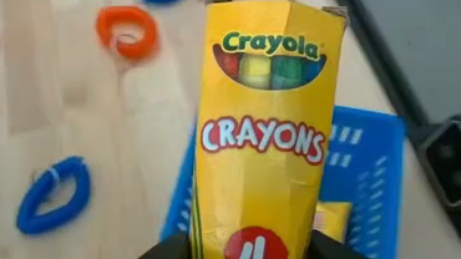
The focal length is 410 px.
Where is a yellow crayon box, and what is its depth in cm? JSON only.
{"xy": [272, 39], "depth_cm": 8.6}
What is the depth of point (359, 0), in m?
0.323
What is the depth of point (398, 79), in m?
0.292
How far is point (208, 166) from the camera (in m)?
0.090
